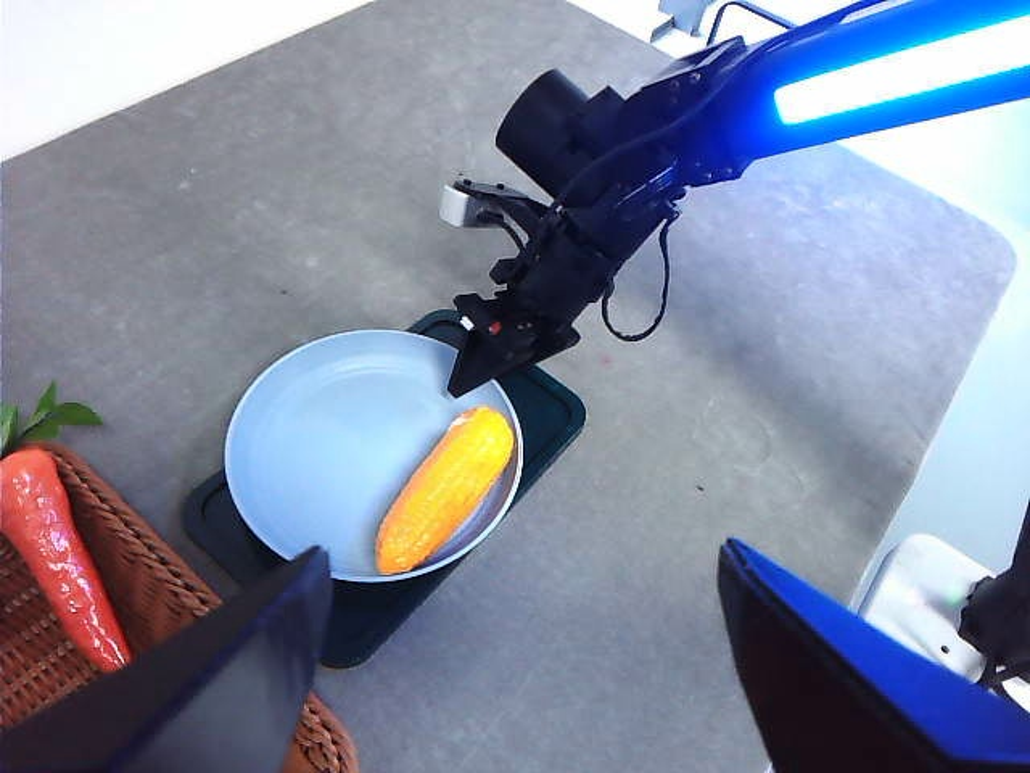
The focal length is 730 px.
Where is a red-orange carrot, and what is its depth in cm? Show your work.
Location: (57, 548)
Edge pixels: (12, 456), (93, 663)
Size in the image = √((93 - 12)² + (663 - 456)²) = 222 px
Physical size ≈ 12.3 cm
Depth = focal length · physical size / size in the image = 730 · 12.3 / 222 = 40.4 cm
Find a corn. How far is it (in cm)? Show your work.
Location: (449, 487)
Edge pixels: (381, 573), (503, 415)
Size in the image = √((503 - 381)² + (573 - 415)²) = 200 px
Physical size ≈ 13.6 cm
Depth = focal length · physical size / size in the image = 730 · 13.6 / 200 = 49.6 cm
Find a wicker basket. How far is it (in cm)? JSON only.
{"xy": [145, 598], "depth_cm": 42.0}
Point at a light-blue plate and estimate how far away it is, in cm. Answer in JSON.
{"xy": [322, 434], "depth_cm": 53.9}
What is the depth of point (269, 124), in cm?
74.6
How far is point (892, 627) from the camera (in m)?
0.519
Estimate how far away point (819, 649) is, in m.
0.087
